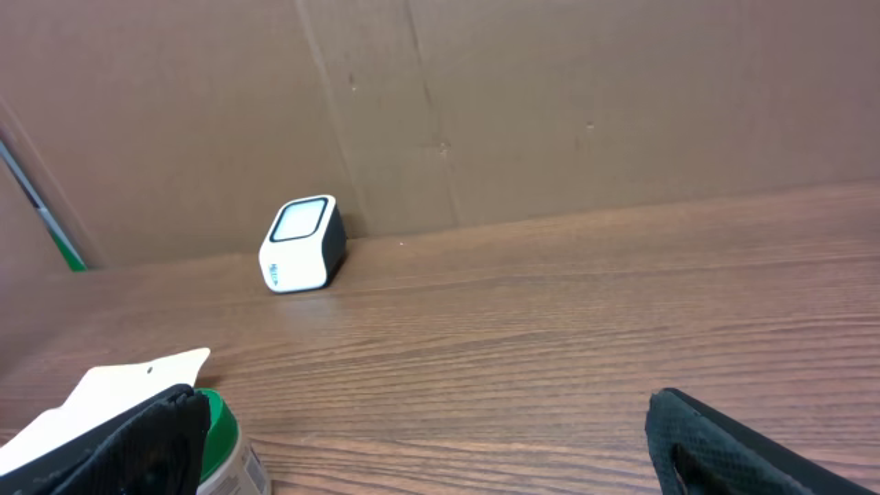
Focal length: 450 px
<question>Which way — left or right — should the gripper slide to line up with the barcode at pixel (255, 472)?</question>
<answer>Left.</answer>
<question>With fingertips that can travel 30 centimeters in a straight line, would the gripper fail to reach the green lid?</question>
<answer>No.</answer>
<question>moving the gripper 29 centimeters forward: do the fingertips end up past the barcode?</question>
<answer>Yes.</answer>
